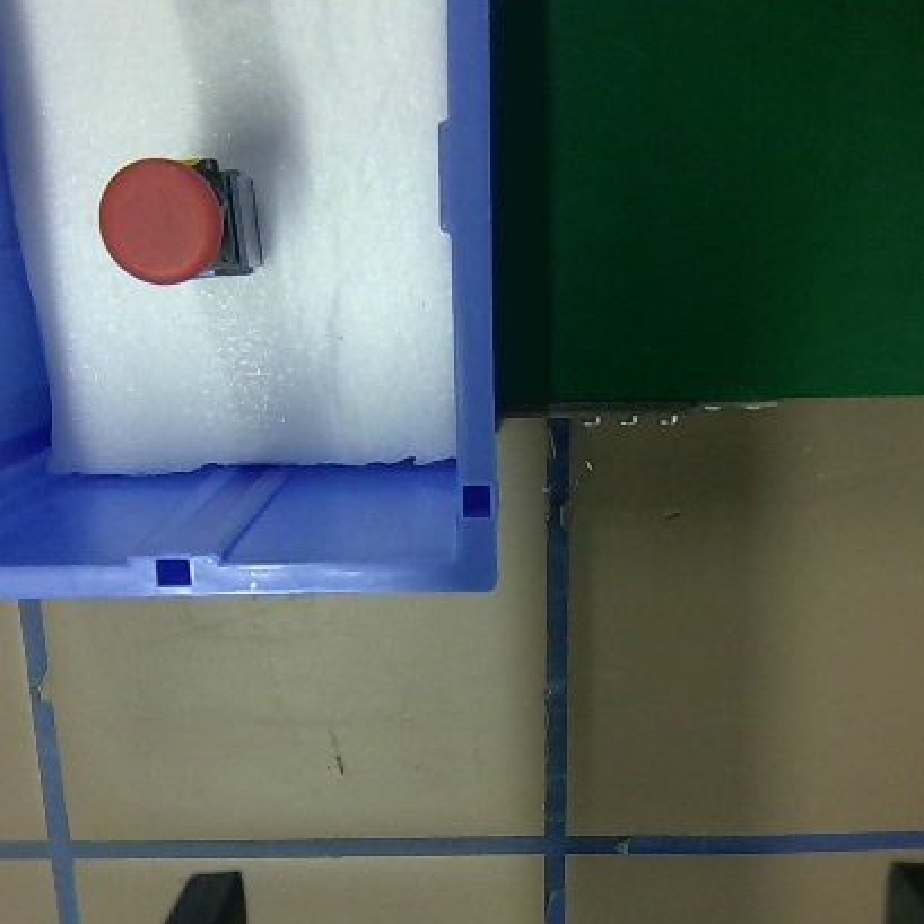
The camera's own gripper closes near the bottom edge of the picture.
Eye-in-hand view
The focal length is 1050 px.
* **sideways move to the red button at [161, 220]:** 11.2 cm left.
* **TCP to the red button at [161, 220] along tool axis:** 18.0 cm.
